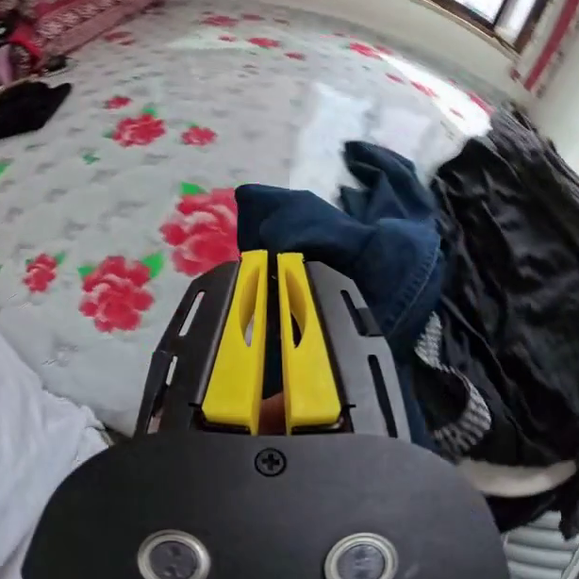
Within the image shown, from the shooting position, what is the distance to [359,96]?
0.894 meters

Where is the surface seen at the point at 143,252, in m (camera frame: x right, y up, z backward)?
(-0.296, 0.071, -0.480)

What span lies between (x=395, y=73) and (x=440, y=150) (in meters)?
0.725

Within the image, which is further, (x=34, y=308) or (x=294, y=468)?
(x=34, y=308)

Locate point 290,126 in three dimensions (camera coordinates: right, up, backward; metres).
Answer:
(0.013, 0.498, -0.716)

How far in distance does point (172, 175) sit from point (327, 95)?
0.703 m

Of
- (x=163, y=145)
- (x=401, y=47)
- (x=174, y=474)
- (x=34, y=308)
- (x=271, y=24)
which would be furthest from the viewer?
(x=401, y=47)

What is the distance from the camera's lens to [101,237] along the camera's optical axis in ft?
1.537

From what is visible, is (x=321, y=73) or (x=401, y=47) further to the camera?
(x=401, y=47)

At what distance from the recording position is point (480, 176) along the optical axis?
0.571m

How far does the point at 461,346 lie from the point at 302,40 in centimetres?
166.3

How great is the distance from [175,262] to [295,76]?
94.2 cm

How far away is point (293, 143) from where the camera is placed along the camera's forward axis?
68.5cm

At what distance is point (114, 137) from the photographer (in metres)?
0.577

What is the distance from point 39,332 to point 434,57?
9.350 ft

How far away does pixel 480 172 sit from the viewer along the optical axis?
571 mm

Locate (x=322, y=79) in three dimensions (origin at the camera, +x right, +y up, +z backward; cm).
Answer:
(16.6, 88.1, -89.6)

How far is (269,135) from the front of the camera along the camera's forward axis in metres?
0.682

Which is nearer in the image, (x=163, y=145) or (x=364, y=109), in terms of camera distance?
(x=163, y=145)

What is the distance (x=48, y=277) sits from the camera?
0.407m

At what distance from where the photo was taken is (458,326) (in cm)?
49.9

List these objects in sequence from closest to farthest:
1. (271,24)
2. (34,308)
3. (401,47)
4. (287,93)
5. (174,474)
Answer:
1. (174,474)
2. (34,308)
3. (287,93)
4. (271,24)
5. (401,47)

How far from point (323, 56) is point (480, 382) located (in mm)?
1507
